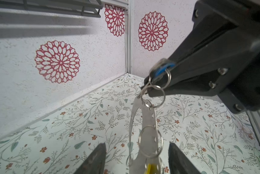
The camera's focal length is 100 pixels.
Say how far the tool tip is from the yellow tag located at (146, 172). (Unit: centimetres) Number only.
2.1
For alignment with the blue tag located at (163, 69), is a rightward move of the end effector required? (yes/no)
yes
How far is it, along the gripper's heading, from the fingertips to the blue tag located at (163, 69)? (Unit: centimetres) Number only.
2.5
